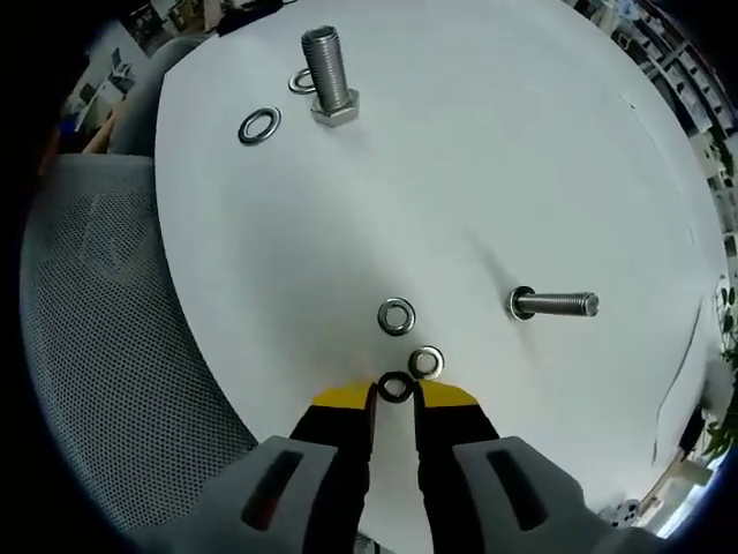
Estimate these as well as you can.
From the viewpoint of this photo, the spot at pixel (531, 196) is 13 cm away.
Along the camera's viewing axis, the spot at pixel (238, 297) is 13 cm out.
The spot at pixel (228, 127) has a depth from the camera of 14 cm.
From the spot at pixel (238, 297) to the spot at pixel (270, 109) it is 14 cm.
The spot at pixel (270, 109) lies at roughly 14 cm from the camera.
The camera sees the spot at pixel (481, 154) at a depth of 13 cm.
